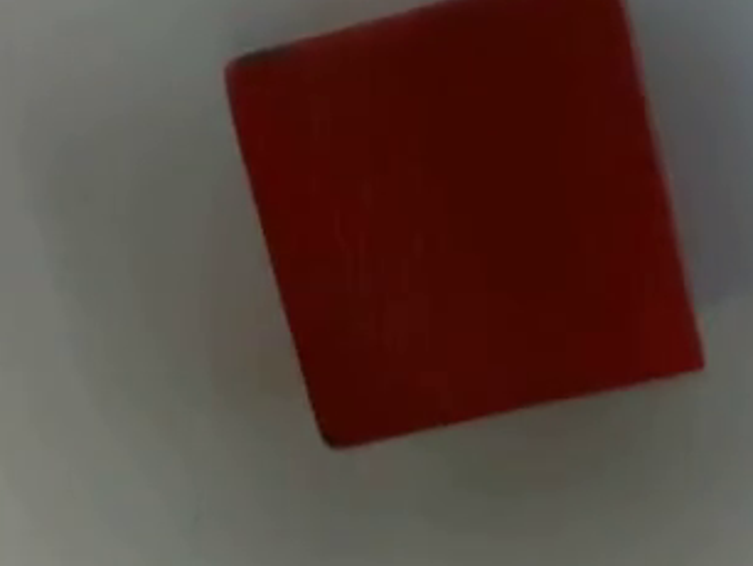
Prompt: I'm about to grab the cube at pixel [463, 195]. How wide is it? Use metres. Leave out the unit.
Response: 0.048

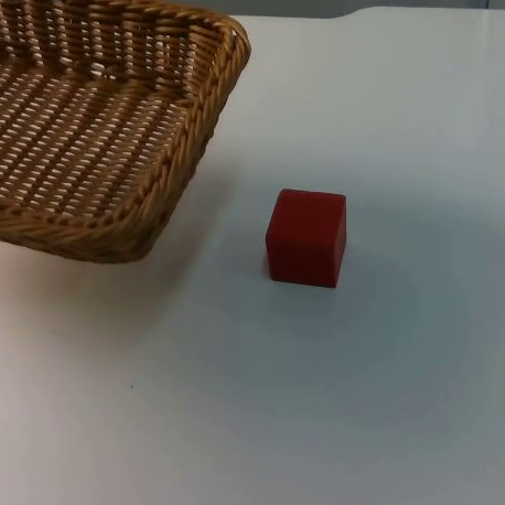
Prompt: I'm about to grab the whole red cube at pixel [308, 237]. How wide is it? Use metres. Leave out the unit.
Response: 0.060

